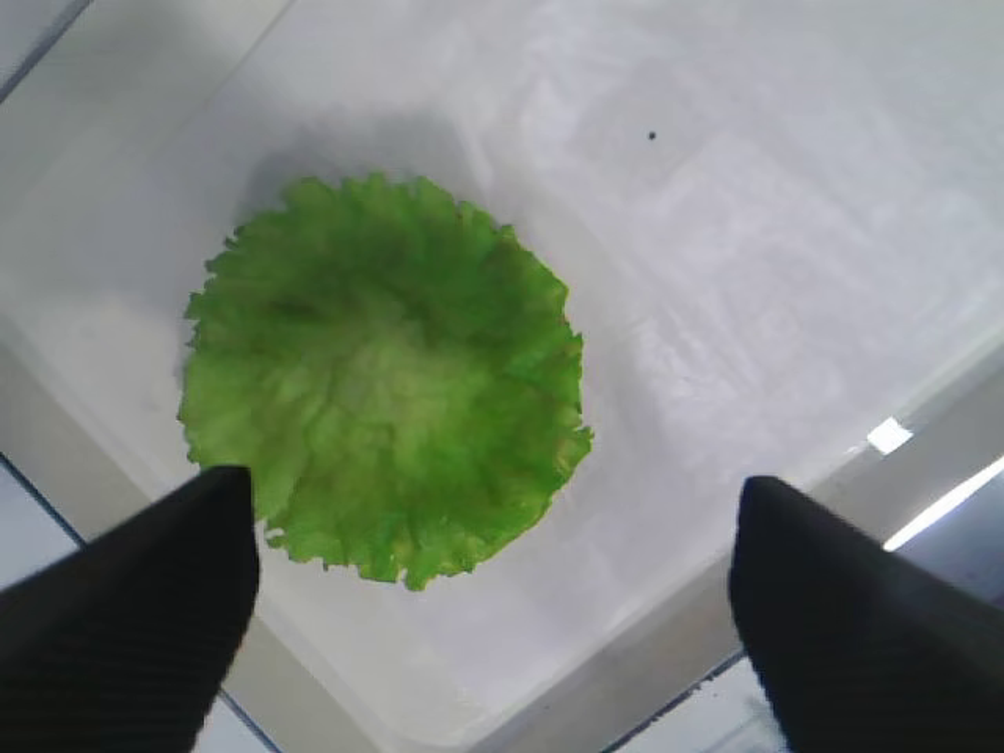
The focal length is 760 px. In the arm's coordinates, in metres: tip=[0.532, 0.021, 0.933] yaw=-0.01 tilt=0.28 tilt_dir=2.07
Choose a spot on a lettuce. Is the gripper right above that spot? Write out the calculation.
Lettuce: pixel (385, 361)
Spot straight below the gripper: (549, 397)
Error right in the picture ≈ -0.046 m
Error up in the picture ≈ 0.010 m
Picture right, in the arm's axes = (cos(yaw), sin(yaw)) = (cos(-0.01), sin(-0.01)) = (1.000, -0.010)
Picture up, in the arm's axes = (-sin(yaw), cos(yaw)) = (0.010, 1.000)
Move = error right × picture right + error up × picture up = -0.046 × (1.000, -0.010) + 0.010 × (0.010, 1.000) = (-0.046, 0.010) m
New position = tip + move = (0.532, 0.021) + (-0.046, 0.010) = (0.486, 0.031) m
Length of the move = √((-0.046)² + 0.010²) = 0.047 m
Lined up (within 0.02 m)? 0.047 ≥ 0.02, so no
